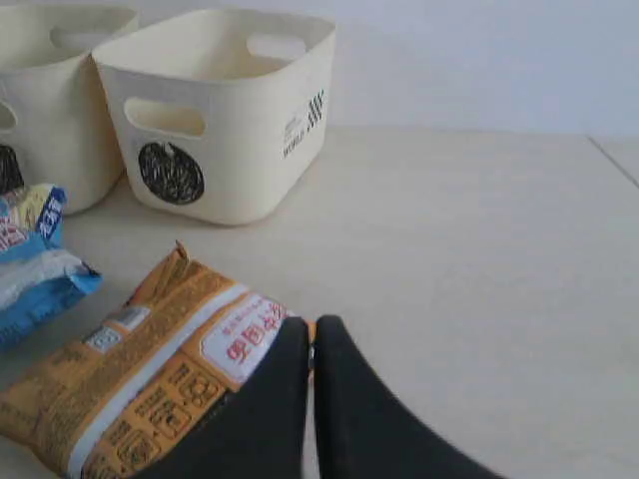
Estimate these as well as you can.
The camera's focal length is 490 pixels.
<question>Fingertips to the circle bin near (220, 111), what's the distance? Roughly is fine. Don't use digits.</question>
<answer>Three hundred nine millimetres.</answer>
